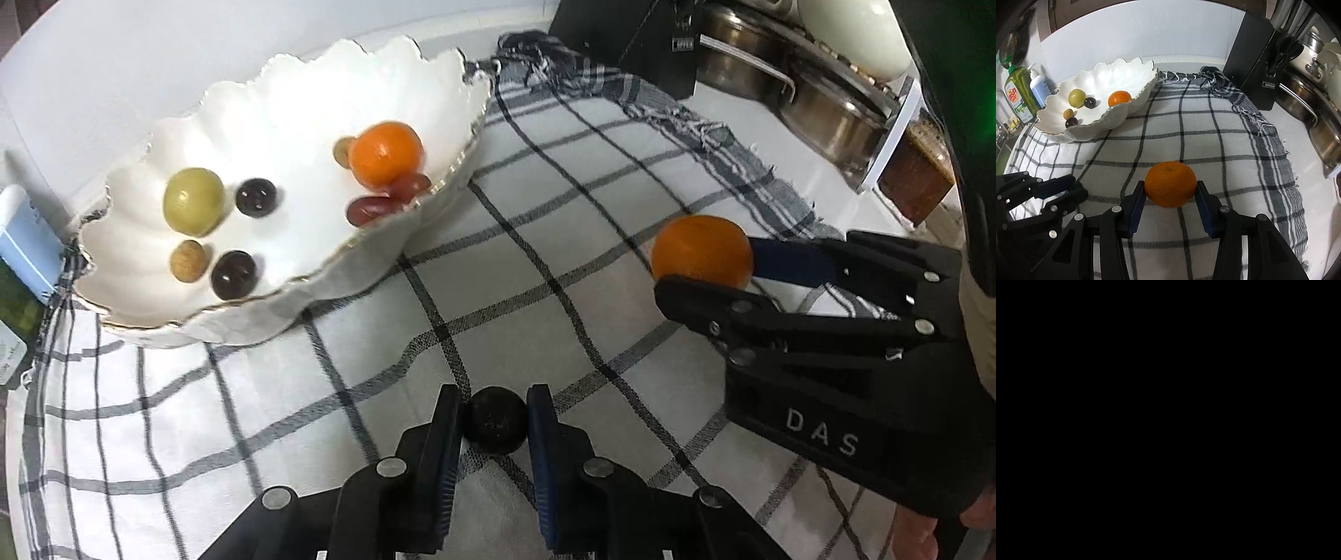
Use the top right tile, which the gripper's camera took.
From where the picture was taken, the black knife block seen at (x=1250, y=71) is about 20.7 cm away.
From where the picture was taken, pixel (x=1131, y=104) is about 17.6 cm away.
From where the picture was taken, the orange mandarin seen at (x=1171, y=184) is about 10.1 cm away.
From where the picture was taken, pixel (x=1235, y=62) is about 25.0 cm away.
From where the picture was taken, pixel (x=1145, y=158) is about 18.5 cm away.
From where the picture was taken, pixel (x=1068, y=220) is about 12.4 cm away.
